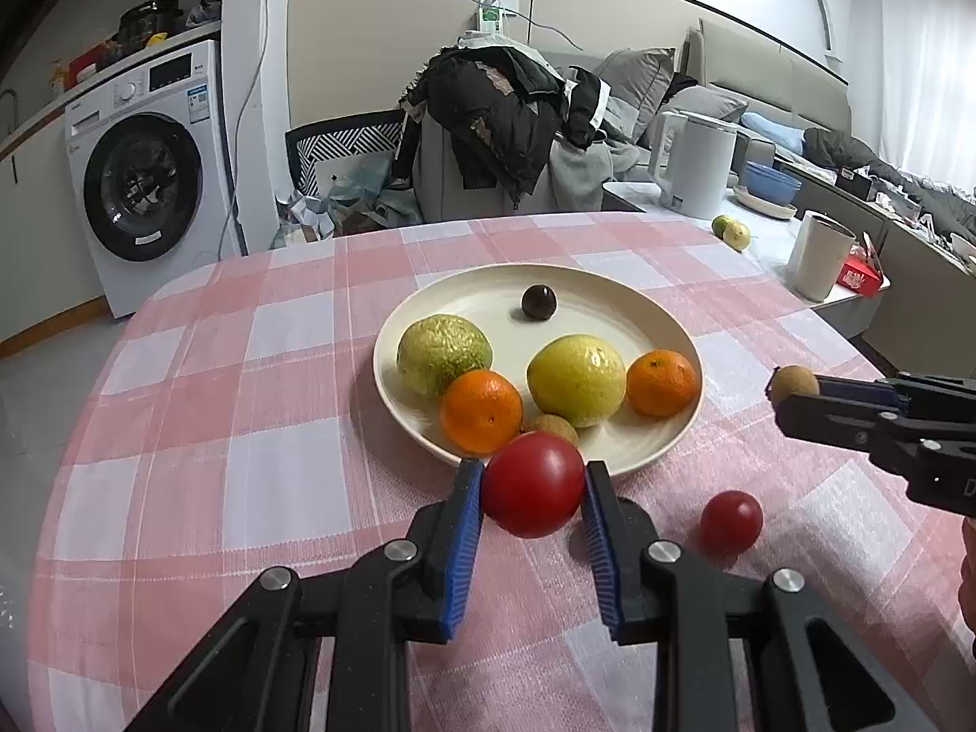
Which wording, closer to or farther from, turns 'the white kettle at 701,165 is ___ the lens than the green citrus at 444,353' into a correct statement? Answer in JSON. Answer: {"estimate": "farther from"}
Reading the image from its top edge downward, does the cup at 820,253 come before the red tomato at 534,484? Answer in JSON. Answer: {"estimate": "yes"}
If this photo were placed immediately to the left of another photo, would the white kettle at 701,165 be closer to the join than to this photo's outer edge? Answer in JSON. Answer: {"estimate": "yes"}
In a depth map from this camera where larger values mean farther, would the white kettle at 701,165 have a smaller value than the red tomato at 534,484? Answer in JSON. Answer: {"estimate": "no"}
In 'the green citrus at 444,353 is ___ the camera than the red tomato at 534,484', which phrase, farther from or closer to, would make the sentence right? Answer in JSON. Answer: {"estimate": "farther from"}
Would a line sliding down from the top of the photo reach the red tomato at 534,484 before the white kettle at 701,165? Answer in JSON. Answer: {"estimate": "no"}
